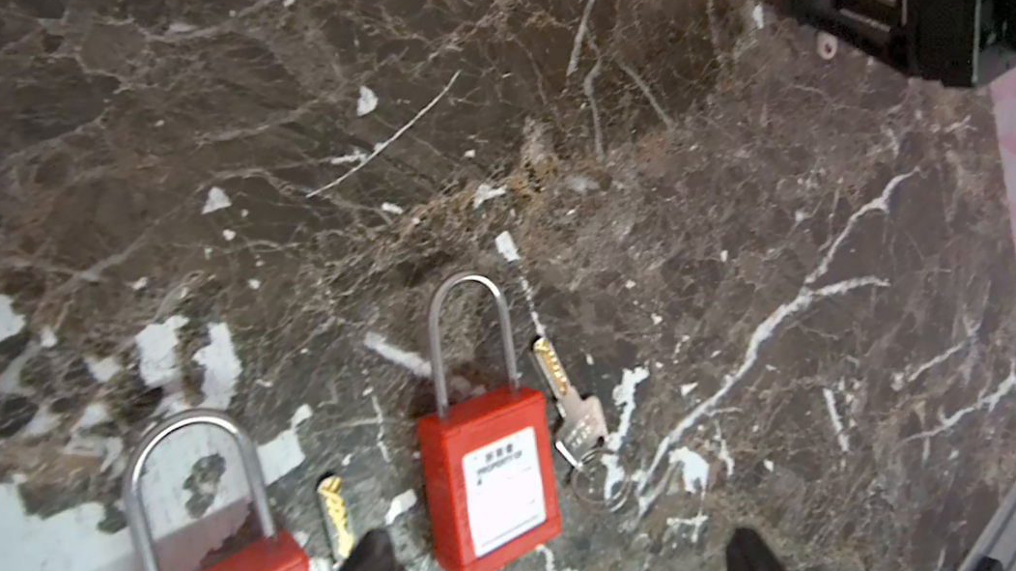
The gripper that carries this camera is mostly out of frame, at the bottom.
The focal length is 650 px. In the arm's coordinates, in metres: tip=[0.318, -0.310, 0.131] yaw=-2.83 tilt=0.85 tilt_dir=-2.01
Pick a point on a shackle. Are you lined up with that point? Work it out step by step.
Shackle: at (190, 418)
Spot straight below the gripper: (293, 424)
Gap right in the image: about -0.029 m
Gap up in the image: about 0.006 m
Image right, in the arm's axes = (cos(yaw), sin(yaw)) = (cos(-2.83), sin(-2.83)) = (-0.952, -0.307)
Image up, in the arm's axes = (-sin(yaw), cos(yaw)) = (0.307, -0.952)
Move = gap right * image right + gap up * image up = -0.029 * (-0.952, -0.307) + 0.006 * (0.307, -0.952) = (0.029, 0.003) m
Goal = tip + move = (0.318, -0.310) + (0.029, 0.003) = (0.347, -0.307) m
Distance to move = sqrt(0.029^2 + 0.003^2) = 0.029 m
Lined up (within 0.02 m)? 0.029 >= 0.02, so no
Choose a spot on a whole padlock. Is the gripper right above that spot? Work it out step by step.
Whole padlock: at (487, 458)
Spot straight below the gripper: (293, 424)
Gap right in the image: about 0.052 m
Gap up in the image: about -0.014 m
Image right, in the arm's axes = (cos(yaw), sin(yaw)) = (cos(-2.83), sin(-2.83)) = (-0.952, -0.307)
Image up, in the arm's axes = (-sin(yaw), cos(yaw)) = (0.307, -0.952)
Move = gap right * image right + gap up * image up = 0.052 * (-0.952, -0.307) + (-0.014) * (0.307, -0.952) = (-0.054, -0.003) m
Goal = tip + move = (0.318, -0.310) + (-0.054, -0.003) = (0.264, -0.313) m
Distance to move = sqrt((-0.054)^2 + (-0.003)^2) = 0.054 m
Lined up (within 0.02 m)? 0.054 >= 0.02, so no
